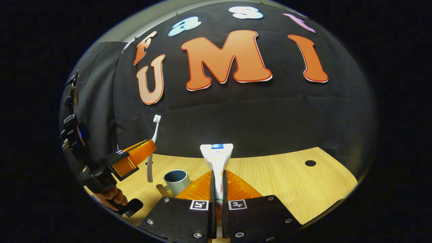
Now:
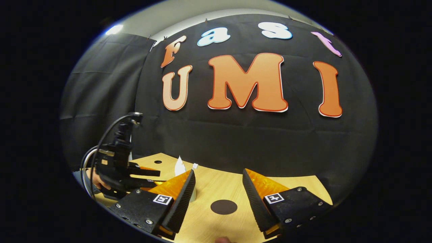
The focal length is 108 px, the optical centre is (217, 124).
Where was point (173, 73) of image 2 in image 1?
[146, 67]
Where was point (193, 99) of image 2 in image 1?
[170, 86]
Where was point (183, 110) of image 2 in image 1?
[162, 100]
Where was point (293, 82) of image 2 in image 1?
[272, 52]
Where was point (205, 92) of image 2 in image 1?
[182, 77]
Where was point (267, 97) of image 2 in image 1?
[248, 68]
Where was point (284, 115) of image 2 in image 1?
[269, 85]
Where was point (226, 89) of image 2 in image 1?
[203, 68]
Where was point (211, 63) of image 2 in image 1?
[184, 48]
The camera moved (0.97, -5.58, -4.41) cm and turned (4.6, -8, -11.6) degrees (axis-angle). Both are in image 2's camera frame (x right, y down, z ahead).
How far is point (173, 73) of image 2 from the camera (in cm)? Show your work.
In image 1: (146, 67)
Lens distortion: too large to triangulate
Estimated depth ≈ 60.6 cm
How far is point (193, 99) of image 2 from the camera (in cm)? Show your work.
In image 1: (170, 86)
Lens distortion: too large to triangulate
Estimated depth ≈ 55.4 cm
